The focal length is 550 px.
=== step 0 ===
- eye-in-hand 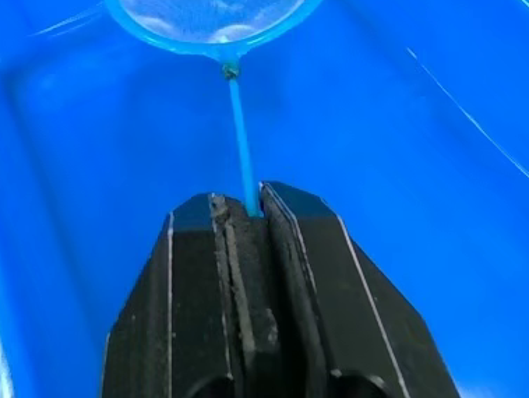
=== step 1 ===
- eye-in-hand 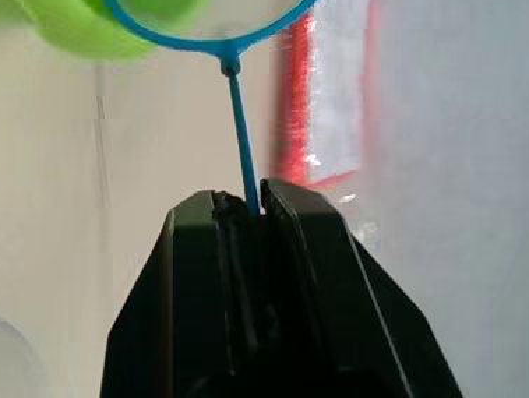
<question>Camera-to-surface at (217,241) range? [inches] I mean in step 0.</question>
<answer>2.9 inches</answer>
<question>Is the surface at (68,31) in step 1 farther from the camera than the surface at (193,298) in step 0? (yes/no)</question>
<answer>yes</answer>
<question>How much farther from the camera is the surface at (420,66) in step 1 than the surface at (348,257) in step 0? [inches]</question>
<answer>21.3 inches</answer>
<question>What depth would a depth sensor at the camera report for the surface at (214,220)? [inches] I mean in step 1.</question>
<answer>2.9 inches</answer>
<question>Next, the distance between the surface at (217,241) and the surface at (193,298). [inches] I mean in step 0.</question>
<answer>0.5 inches</answer>
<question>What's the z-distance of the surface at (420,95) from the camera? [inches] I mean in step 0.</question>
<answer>9.1 inches</answer>
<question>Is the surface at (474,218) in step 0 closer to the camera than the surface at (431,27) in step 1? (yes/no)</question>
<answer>yes</answer>
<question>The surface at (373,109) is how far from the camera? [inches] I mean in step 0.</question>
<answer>9.1 inches</answer>
